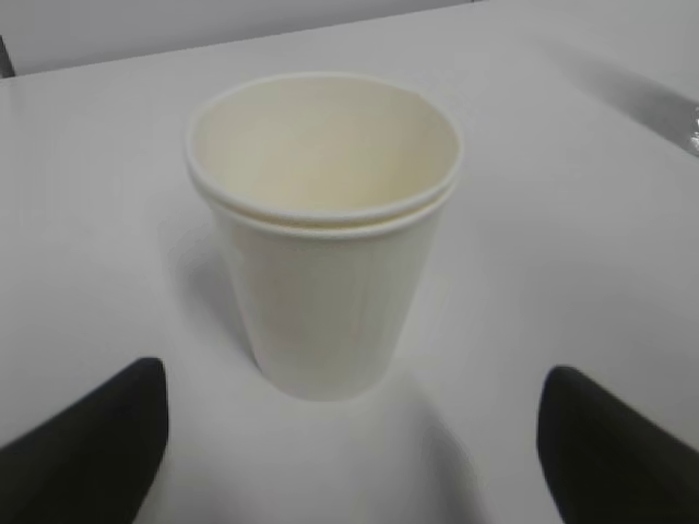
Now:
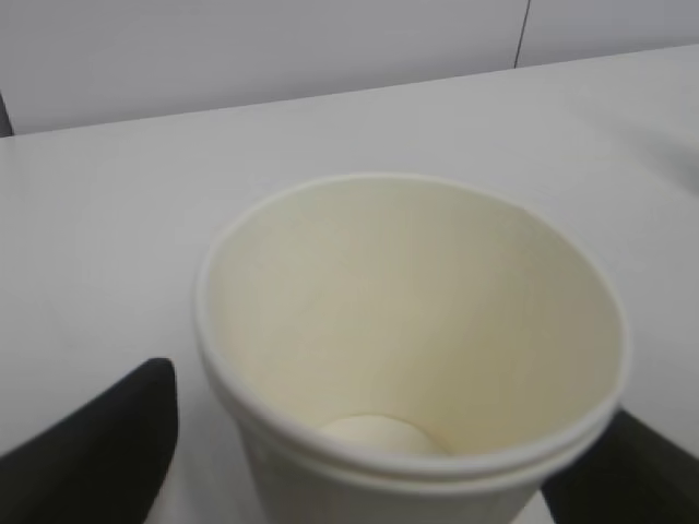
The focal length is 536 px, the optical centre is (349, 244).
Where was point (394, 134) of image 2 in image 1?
[350, 65]
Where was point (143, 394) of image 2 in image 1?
on the gripper
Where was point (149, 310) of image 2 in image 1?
[142, 206]
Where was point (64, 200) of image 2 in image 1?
[63, 127]
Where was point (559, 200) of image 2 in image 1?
[487, 115]
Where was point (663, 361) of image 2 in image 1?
[546, 228]
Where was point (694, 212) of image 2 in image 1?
[600, 121]
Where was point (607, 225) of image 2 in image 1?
[524, 133]
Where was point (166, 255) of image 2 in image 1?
[153, 167]
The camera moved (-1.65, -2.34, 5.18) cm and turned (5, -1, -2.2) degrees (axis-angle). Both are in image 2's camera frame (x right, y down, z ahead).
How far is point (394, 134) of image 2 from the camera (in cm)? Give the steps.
Match in image 1: (350, 65)
Lens distortion: small
Corrected for the turn = (350, 65) rotated by (-5, 1, 2.2) degrees = (365, 116)
Disparity in x = 365 − 394 = -29 px
Pixels from centre = 365 − 349 = 16 px
Depth = (focal length × move right − pixels from centre × move ahead) ÷ disparity = (536 × (-1.65) − 16 × 5.18) ÷ (-29) = (-884.4 − 82.88) ÷ (-29) = -967.28 ÷ (-29) = 33.4 cm
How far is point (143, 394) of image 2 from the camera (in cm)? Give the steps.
Match in image 1: it moves with the camera, so can't triangulate
Depth by eye ≈ 10.1 cm
